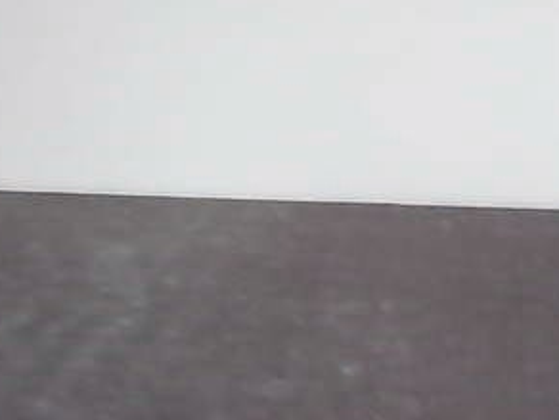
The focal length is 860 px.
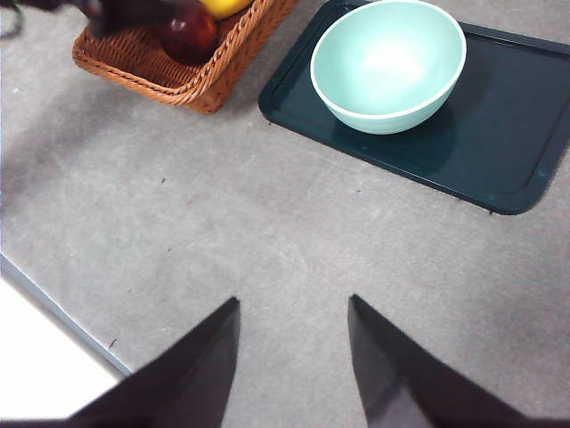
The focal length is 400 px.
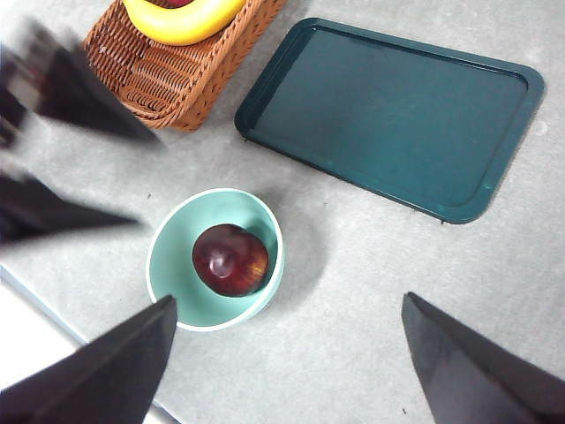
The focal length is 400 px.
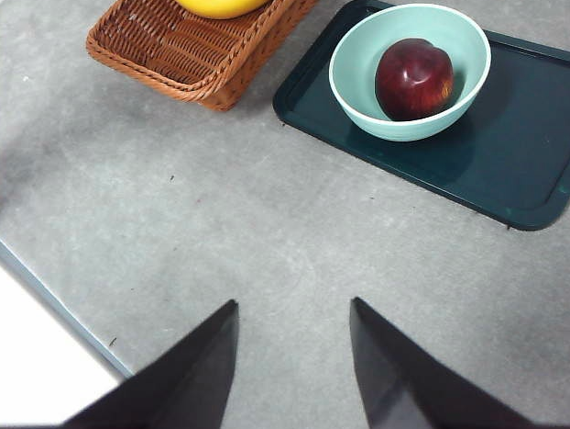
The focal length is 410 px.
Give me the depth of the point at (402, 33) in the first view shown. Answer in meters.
0.683 m
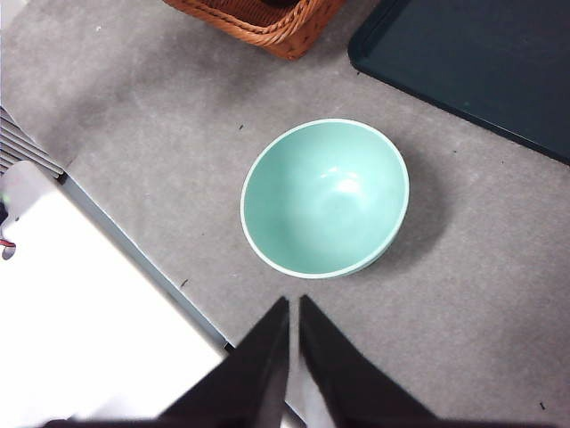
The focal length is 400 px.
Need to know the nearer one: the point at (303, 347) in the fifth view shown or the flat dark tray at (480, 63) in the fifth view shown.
the point at (303, 347) in the fifth view shown
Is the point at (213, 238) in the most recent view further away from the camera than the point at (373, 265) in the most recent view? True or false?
true
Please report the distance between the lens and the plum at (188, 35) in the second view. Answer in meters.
0.409 m
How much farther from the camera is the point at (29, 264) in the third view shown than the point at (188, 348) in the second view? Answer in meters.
0.355 m
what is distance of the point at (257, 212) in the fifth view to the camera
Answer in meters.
0.313 m
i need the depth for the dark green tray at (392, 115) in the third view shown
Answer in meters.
0.384 m
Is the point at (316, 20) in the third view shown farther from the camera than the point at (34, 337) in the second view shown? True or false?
true
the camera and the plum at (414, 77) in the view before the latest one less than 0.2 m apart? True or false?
false
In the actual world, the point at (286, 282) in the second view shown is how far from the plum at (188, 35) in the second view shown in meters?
0.269 m
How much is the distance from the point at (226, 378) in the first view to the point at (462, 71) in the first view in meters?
0.330 m
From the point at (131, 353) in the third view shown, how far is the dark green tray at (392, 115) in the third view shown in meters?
0.345 m
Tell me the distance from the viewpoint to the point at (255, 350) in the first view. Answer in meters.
0.528 m
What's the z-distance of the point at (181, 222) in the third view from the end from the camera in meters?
0.363 m
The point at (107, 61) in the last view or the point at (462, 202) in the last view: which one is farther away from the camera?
the point at (107, 61) in the last view
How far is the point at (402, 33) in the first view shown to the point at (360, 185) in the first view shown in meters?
0.132 m
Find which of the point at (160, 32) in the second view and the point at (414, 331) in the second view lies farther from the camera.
the point at (160, 32) in the second view
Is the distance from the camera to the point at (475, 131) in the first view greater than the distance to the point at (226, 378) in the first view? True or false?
true
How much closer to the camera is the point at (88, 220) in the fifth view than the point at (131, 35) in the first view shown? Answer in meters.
0.315 m
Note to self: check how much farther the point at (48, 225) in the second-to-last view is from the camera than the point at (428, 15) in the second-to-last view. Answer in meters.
0.085 m
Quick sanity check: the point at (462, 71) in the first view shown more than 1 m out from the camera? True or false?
false
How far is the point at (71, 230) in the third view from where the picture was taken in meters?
0.209 m
